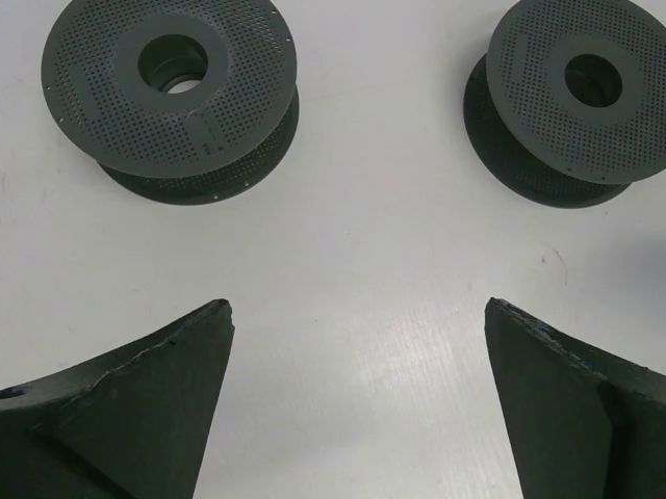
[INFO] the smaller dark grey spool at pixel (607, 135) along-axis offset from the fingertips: 24.8 cm
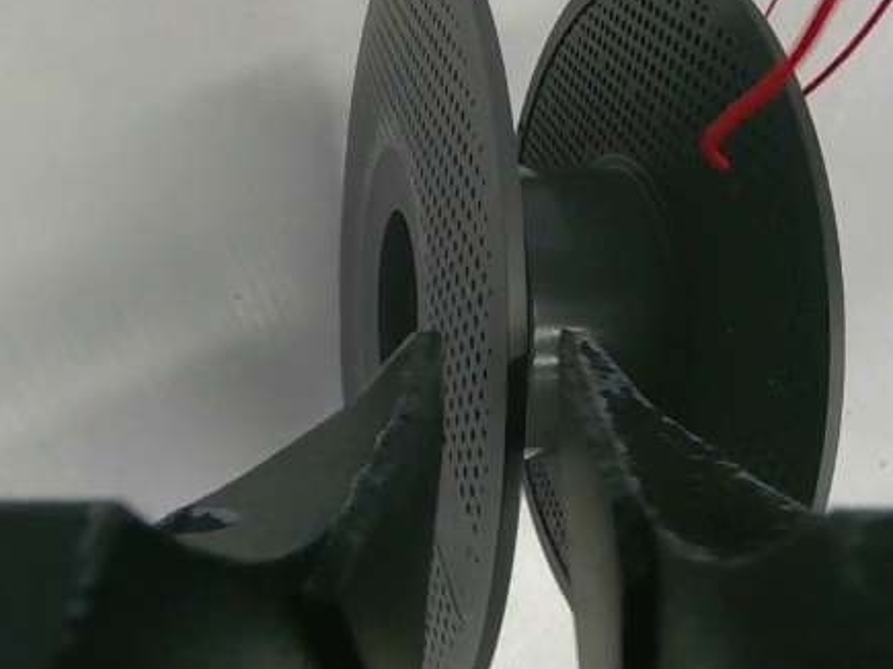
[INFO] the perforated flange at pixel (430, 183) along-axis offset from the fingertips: 4.5 cm
